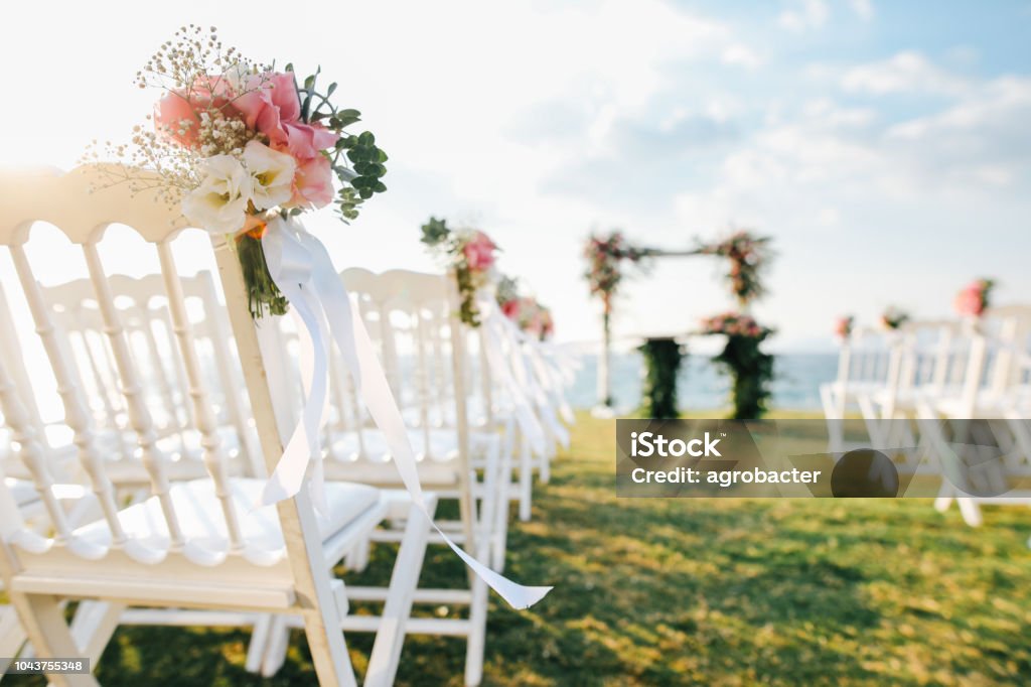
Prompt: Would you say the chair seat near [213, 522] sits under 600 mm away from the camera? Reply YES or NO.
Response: NO

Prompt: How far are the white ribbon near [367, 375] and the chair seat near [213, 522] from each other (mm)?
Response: 336 mm

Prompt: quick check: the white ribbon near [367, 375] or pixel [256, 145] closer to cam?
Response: pixel [256, 145]

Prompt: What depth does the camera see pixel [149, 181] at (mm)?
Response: 618 mm

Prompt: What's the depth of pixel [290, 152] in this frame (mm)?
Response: 608 mm

